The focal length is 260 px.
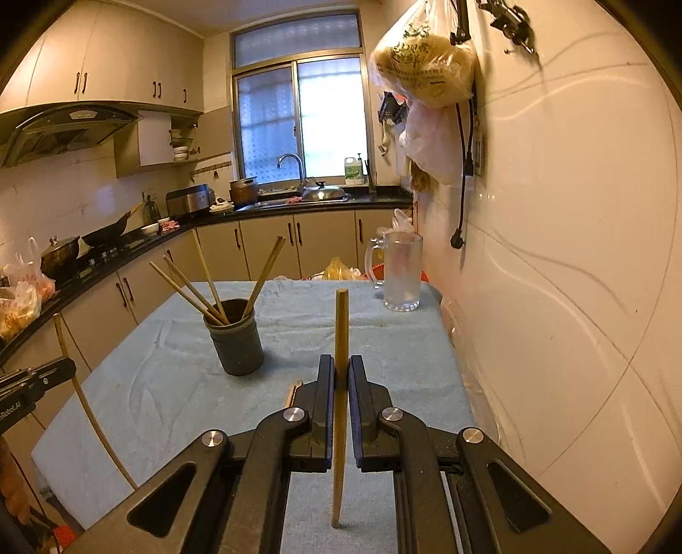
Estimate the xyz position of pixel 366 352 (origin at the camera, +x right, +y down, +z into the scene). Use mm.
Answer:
(52, 97, 429)

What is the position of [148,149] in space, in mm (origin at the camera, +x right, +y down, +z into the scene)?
(-1280, -987, 1231)

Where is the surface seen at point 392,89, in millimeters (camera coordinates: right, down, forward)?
(142, -515, 499)

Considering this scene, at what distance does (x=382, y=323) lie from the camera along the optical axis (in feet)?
1.646

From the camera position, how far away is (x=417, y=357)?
1.339 ft

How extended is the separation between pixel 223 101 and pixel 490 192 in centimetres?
225.2

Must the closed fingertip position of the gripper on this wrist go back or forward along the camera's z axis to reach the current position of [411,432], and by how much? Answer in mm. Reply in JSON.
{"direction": "back", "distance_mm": 63}

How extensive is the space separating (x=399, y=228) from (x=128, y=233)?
1.755 m

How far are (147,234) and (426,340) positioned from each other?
170.9 centimetres

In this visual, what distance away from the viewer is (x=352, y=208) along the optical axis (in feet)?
4.803

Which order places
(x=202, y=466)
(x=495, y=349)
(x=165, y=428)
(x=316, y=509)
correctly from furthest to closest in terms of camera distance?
1. (x=495, y=349)
2. (x=165, y=428)
3. (x=316, y=509)
4. (x=202, y=466)

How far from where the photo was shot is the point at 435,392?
0.337 meters

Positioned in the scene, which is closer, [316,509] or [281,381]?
[316,509]

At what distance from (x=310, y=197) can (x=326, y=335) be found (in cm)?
136.1

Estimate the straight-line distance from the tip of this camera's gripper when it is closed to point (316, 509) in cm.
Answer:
20.0

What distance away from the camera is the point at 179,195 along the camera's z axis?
4.841ft

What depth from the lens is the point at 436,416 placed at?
0.300 meters

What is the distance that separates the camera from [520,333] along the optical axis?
375 mm

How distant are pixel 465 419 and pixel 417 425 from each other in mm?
291

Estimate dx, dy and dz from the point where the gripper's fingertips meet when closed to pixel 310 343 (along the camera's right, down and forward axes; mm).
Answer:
(-46, 51, 329)

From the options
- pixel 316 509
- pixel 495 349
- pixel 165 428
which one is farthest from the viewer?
pixel 495 349

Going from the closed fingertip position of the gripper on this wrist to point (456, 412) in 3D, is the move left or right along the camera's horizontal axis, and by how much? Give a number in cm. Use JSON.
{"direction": "right", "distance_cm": 16.0}

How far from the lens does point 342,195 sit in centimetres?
161.8

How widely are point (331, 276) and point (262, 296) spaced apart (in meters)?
0.368

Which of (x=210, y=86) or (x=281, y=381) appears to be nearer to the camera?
(x=281, y=381)

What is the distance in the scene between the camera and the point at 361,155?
1.860m

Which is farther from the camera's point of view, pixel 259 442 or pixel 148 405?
pixel 148 405
